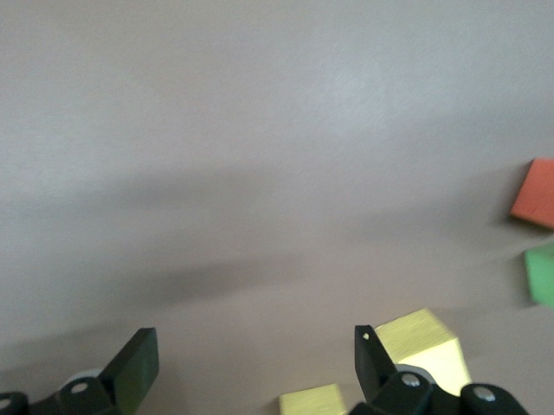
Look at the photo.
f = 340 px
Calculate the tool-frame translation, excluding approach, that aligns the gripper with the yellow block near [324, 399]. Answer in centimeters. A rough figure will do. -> 6 cm to the right, 17 cm down
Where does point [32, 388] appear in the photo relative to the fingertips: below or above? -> below
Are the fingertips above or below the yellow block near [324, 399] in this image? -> above
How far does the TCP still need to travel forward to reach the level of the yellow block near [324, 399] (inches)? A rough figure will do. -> 7 in
